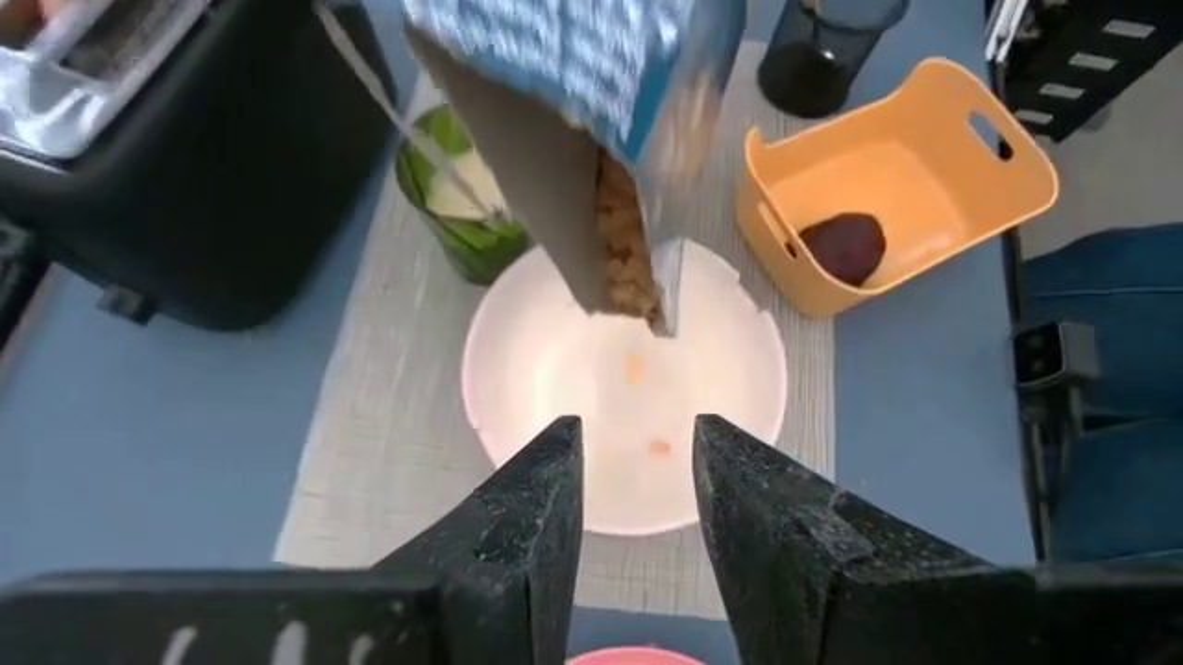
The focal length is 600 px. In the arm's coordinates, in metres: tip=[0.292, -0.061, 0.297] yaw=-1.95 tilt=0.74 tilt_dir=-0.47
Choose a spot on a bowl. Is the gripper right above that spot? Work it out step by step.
Bowl: at (629, 399)
Going straight down, the gripper lands at: (578, 544)
Error right in the picture: about 0.035 m
Error up in the picture: about 0.097 m
Picture right, in the arm's axes = (cos(yaw), sin(yaw)) = (cos(-1.95), sin(-1.95)) = (-0.370, -0.929)
Picture up, in the arm's axes = (-sin(yaw), cos(yaw)) = (0.929, -0.370)
Move = error right * picture right + error up * picture up = 0.035 * (-0.370, -0.929) + 0.097 * (0.929, -0.370) = (0.077, -0.068) m
Target = tip + move = (0.292, -0.061) + (0.077, -0.068) = (0.369, -0.129) m
Distance to move = sqrt(0.077^2 + (-0.068)^2) = 0.103 m
Lined up (within 0.02 m)? 0.103 >= 0.02, so no
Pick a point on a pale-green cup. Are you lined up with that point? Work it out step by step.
Pale-green cup: at (459, 185)
Going straight down, the gripper lands at: (578, 544)
Error right in the picture: about -0.082 m
Error up in the picture: about 0.213 m
Picture right, in the arm's axes = (cos(yaw), sin(yaw)) = (cos(-1.95), sin(-1.95)) = (-0.370, -0.929)
Picture up, in the arm's axes = (-sin(yaw), cos(yaw)) = (0.929, -0.370)
Move = error right * picture right + error up * picture up = -0.082 * (-0.370, -0.929) + 0.213 * (0.929, -0.370) = (0.228, -0.003) m
Target = tip + move = (0.292, -0.061) + (0.228, -0.003) = (0.520, -0.064) m
Distance to move = sqrt(0.228^2 + (-0.003)^2) = 0.228 m
Lined up (within 0.02 m)? 0.228 >= 0.02, so no
